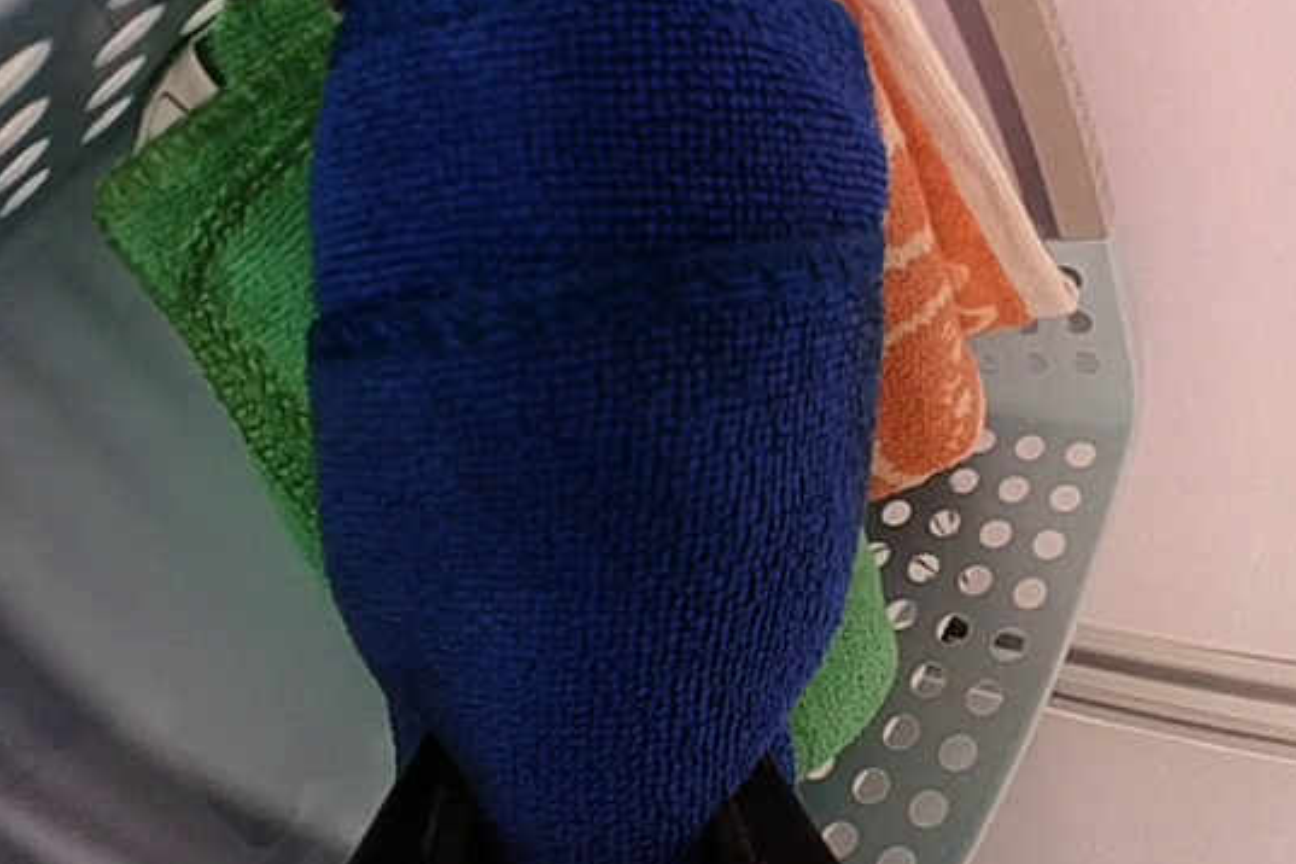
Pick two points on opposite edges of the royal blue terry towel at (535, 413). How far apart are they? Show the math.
Physical size: about 4.8 cm
Edge pixels: (316, 410), (873, 420)
Apparent size = sqrt((873 - 316)^2 + (420 - 410)^2) = 557 px
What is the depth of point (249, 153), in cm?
8.1
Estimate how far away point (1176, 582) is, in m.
0.244
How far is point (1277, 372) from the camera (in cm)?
17.1
